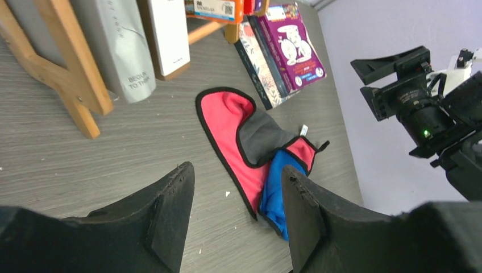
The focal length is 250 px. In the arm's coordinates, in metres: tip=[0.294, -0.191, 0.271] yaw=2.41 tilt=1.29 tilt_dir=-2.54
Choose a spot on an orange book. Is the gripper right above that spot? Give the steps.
Orange book: pixel (220, 11)
Spot straight below the gripper: (119, 198)
Error right in the image: about 0.070 m
Error up in the image: about 0.274 m
Image right, in the arm's axes = (cos(yaw), sin(yaw)) = (cos(2.41), sin(2.41)) = (-0.744, 0.668)
Image up, in the arm's axes = (-sin(yaw), cos(yaw)) = (-0.668, -0.744)
Move = error right * image right + error up * image up = 0.070 * (-0.744, 0.668) + 0.274 * (-0.668, -0.744) = (-0.235, -0.157) m
Goal = tip + move = (0.294, -0.191) + (-0.235, -0.157) = (0.059, -0.348) m
Length of the move = sqrt((-0.235)^2 + (-0.157)^2) = 0.283 m
Lined up (within 0.02 m)? 0.283 >= 0.02, so no
